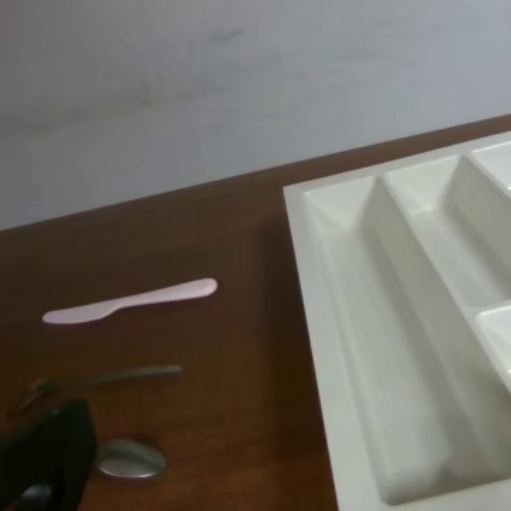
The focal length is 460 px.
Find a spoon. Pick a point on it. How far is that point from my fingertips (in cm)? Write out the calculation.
Where the fingertips would meet: pixel (310, 419), depth ≈ 9.5 cm
Spoon: pixel (129, 460), depth ≈ 28.0 cm
Forward = object depth - fingertip depth = 28.0 - 9.5 = 18.5 cm
Right of the fingertips ≈ -11.2 cm
Down from the fingertips ≈ 9.1 cm
Straight-line distance = √(forward² + right² + down²) = √(18.5² + (-11.2)² + 9.1²) = 23.5 cm
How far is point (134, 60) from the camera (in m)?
0.53
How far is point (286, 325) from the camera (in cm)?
35.8
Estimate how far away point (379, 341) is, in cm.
33.1
